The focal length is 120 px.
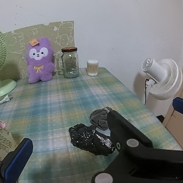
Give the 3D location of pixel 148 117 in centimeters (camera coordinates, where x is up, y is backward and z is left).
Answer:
(-7.4, -31.2, -17.3)

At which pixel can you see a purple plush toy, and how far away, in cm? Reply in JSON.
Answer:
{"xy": [40, 61], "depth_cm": 47.7}

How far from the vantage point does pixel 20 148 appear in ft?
0.259

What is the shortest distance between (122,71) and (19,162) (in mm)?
766

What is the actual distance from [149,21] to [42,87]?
2.630ft

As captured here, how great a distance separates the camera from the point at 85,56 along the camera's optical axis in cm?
63.8

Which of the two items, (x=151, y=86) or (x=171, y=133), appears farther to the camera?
(x=171, y=133)

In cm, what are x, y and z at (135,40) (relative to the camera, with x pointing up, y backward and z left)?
(34.0, -67.3, -29.0)

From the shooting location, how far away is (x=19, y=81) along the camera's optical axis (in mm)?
530

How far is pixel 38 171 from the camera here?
6.66 inches

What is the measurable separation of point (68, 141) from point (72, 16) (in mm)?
573

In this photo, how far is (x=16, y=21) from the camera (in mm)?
416

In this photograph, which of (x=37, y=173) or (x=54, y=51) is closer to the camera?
(x=37, y=173)

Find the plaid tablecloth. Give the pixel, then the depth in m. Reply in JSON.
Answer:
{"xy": [60, 102], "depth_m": 0.371}

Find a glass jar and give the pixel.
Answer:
(70, 63)

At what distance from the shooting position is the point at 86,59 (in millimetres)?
646

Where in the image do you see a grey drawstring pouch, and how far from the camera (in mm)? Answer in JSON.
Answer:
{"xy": [100, 118], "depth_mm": 265}

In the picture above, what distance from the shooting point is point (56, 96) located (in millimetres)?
401

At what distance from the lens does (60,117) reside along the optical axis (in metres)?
0.312

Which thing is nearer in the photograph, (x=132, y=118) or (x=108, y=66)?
(x=132, y=118)

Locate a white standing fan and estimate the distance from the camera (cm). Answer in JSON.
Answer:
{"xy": [161, 78], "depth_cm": 62.0}

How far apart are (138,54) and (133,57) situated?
0.054m
